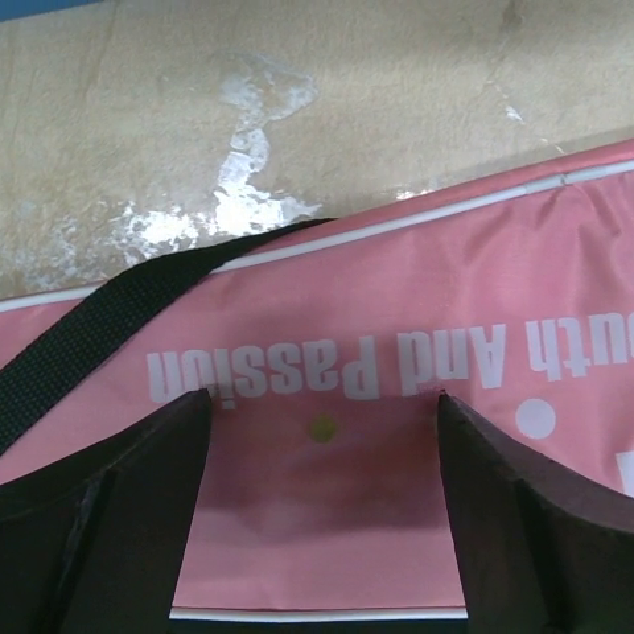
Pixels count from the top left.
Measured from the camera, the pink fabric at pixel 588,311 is 15.6 centimeters away.
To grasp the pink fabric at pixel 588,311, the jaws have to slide right.
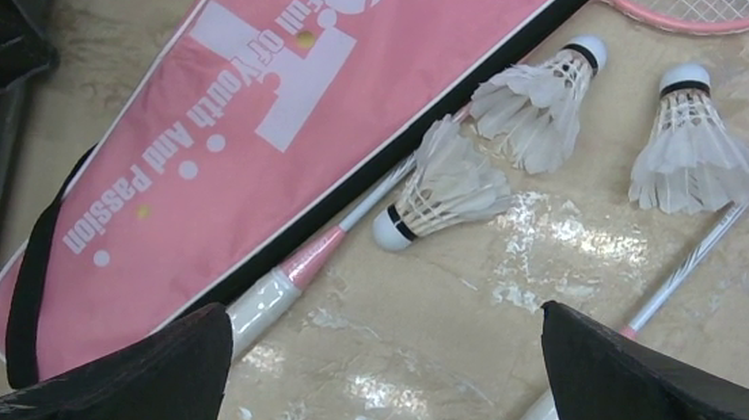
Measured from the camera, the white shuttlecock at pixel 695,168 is 27.6 centimeters away.
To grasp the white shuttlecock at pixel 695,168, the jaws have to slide right.
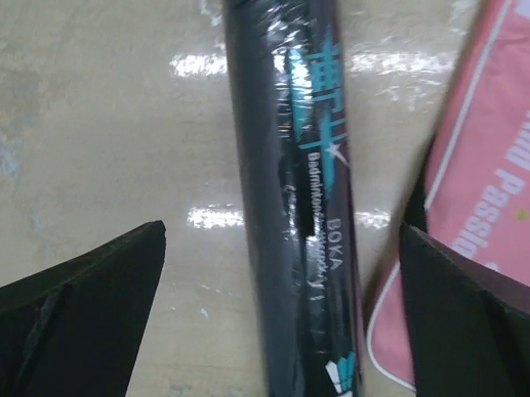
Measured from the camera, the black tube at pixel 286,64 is 19.6 centimeters away.
